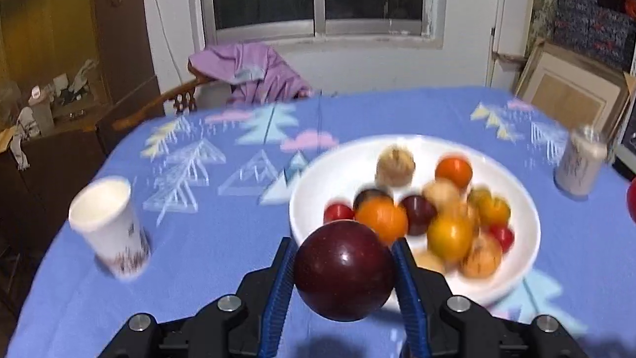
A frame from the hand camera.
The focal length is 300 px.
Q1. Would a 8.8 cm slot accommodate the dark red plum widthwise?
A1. Yes

